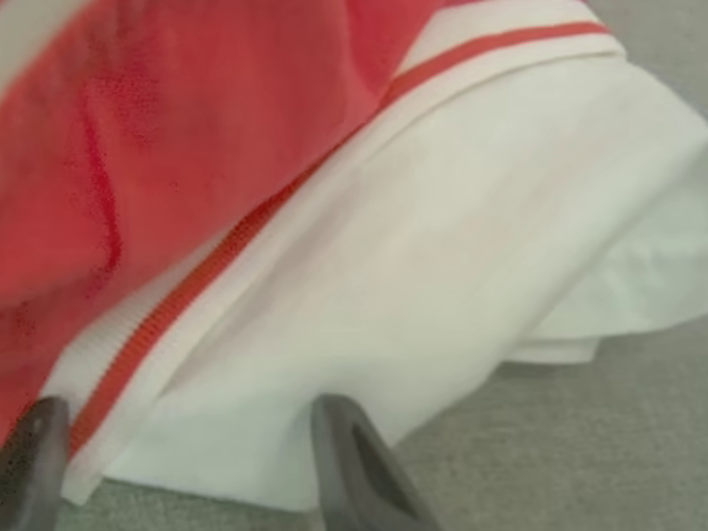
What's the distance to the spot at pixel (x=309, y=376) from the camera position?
4 inches
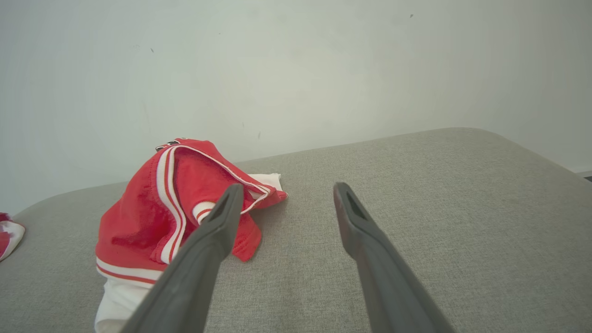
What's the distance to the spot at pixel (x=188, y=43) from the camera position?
20 inches
